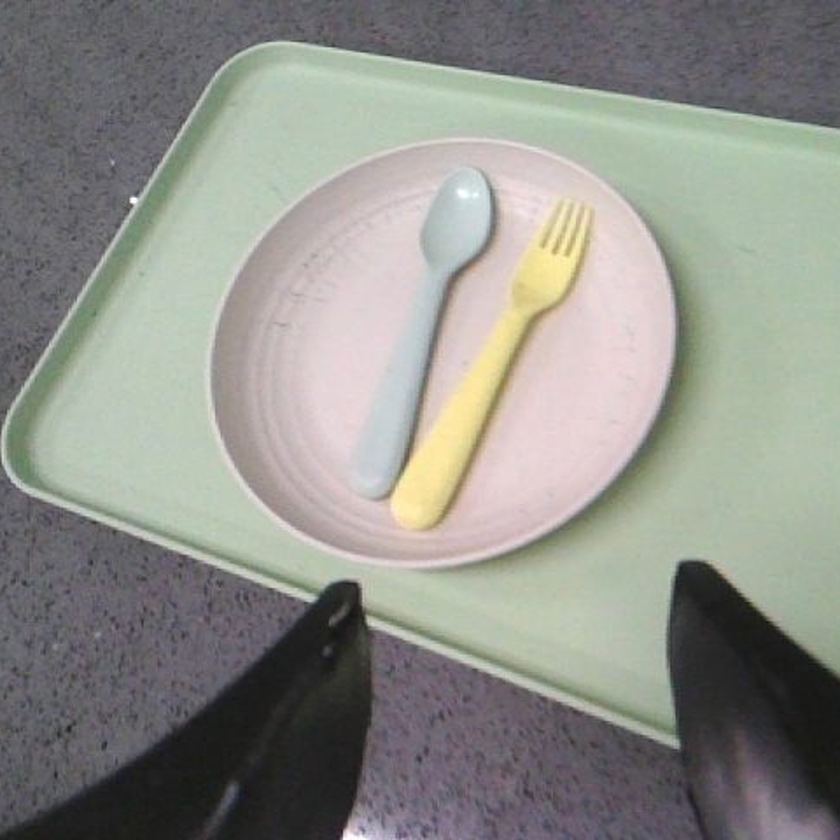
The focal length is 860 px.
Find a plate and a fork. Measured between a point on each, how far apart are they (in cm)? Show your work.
Plate: pixel (317, 301), depth ~ 41.3 cm
Fork: pixel (431, 480), depth ~ 35.4 cm
Difference across the image ~ 10.0 cm
Depth difference = 41.3 - 35.4 = 5.9 cm
Total distance = sqrt(difference across the image**2 + depth difference**2) = sqrt(10.0**2 + 5.9**2) = 11.6 cm
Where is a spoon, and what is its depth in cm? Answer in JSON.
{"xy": [457, 219], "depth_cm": 41.3}
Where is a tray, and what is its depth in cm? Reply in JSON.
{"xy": [812, 240], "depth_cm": 37.9}
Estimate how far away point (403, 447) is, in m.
0.369
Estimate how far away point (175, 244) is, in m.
0.443
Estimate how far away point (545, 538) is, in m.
0.344
